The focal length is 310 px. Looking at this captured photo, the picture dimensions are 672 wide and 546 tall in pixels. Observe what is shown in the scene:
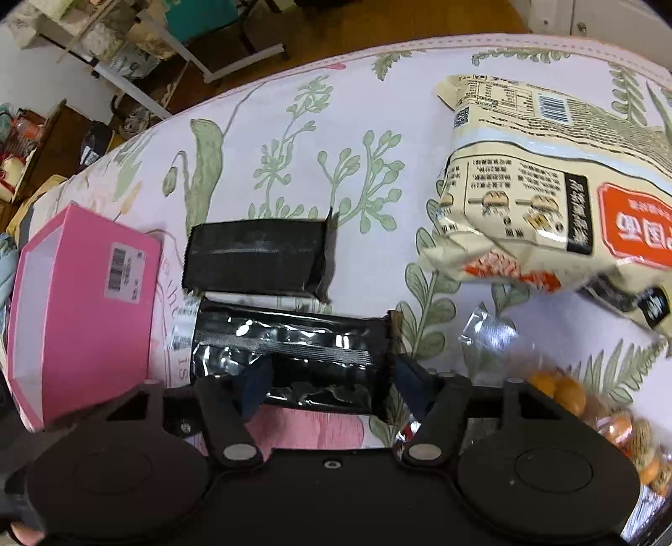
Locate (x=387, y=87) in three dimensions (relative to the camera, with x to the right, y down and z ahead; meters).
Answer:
(0.045, -0.162, 0.208)

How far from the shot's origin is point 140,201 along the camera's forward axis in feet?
1.031

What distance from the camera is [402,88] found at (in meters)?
0.202

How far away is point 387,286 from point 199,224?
0.525 feet

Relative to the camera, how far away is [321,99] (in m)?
0.232

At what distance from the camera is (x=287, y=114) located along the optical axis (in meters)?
0.244

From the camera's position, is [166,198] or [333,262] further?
[166,198]

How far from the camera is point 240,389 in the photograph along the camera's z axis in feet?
0.305

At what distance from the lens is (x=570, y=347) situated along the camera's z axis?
0.128m

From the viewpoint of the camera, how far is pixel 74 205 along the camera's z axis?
0.189 meters

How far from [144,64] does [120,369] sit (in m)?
1.637

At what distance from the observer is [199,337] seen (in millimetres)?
168

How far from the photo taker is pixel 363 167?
0.201 meters

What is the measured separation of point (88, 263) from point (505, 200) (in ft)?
0.954

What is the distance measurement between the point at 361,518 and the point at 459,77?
0.745 feet

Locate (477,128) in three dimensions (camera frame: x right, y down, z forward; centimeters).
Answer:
(7.3, -8.2, 12.9)

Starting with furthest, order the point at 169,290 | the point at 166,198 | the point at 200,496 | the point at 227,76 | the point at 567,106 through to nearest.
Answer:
the point at 227,76 > the point at 166,198 > the point at 169,290 > the point at 567,106 > the point at 200,496

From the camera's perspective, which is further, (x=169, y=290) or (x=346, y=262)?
(x=169, y=290)

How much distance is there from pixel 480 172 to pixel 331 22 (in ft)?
4.202

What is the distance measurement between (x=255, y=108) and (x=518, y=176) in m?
0.258

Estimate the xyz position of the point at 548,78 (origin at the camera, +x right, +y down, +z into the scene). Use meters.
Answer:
(0.166, -0.162, 0.152)

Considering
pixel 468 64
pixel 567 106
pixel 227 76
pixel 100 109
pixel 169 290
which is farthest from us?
pixel 100 109

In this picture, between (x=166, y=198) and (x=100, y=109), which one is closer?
(x=166, y=198)
